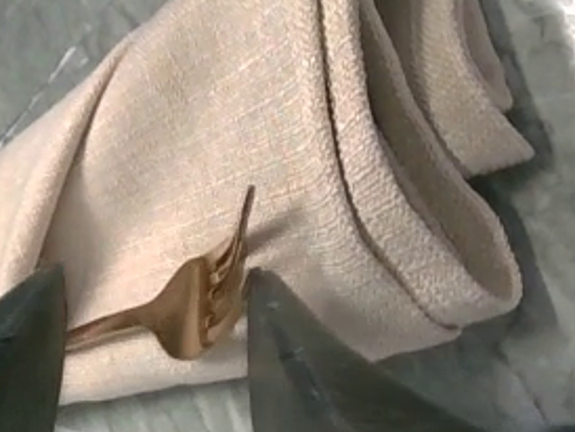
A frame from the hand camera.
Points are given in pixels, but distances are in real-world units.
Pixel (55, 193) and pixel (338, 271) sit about 9.8 cm from each other.
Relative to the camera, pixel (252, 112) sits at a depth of 15.9 cm.
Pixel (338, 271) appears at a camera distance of 14.2 cm.
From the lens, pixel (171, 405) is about 22.3 cm away.
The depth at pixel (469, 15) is 14.6 cm.
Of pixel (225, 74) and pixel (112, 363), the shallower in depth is pixel (225, 74).
